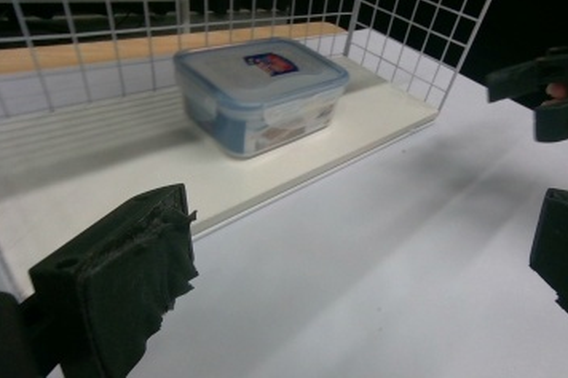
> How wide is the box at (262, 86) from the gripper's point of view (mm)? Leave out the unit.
127
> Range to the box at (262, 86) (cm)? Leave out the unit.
24.6
